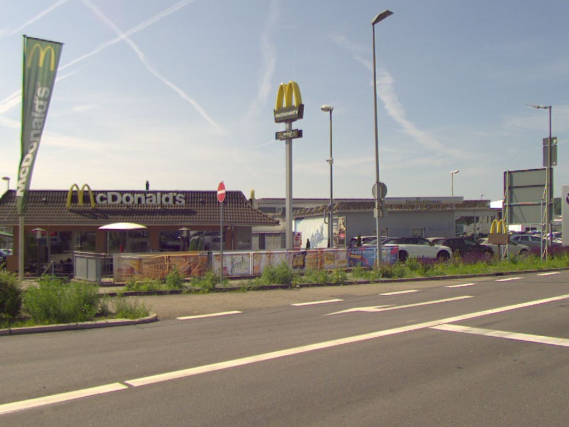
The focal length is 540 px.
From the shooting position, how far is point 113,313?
9.45 meters

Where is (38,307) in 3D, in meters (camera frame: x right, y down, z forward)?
(-4.20, 1.54, 8.93)

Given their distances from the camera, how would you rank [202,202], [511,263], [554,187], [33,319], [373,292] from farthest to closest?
[202,202]
[554,187]
[511,263]
[373,292]
[33,319]

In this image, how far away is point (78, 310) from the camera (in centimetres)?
920

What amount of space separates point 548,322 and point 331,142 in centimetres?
1894

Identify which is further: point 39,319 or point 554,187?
point 554,187

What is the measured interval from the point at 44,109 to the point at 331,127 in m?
13.4

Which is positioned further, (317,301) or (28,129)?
(28,129)

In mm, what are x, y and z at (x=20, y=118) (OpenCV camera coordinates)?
(-10078, -3489, 20060)

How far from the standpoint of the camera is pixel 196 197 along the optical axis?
1153 inches

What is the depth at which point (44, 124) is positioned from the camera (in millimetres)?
19983

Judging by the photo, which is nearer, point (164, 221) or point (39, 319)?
point (39, 319)

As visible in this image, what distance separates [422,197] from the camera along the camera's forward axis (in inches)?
1705

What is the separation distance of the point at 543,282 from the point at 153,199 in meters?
19.1

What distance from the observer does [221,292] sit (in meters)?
15.0

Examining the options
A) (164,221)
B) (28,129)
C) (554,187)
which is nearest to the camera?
(28,129)

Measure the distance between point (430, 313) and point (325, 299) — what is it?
10.7 ft

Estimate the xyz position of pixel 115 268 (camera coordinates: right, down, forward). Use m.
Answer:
(-5.88, 1.86, 18.35)

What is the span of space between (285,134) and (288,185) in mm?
4045

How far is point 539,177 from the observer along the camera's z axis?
990 inches

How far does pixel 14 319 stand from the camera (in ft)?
29.0

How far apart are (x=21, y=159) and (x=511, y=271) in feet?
61.0

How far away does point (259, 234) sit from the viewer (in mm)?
65280
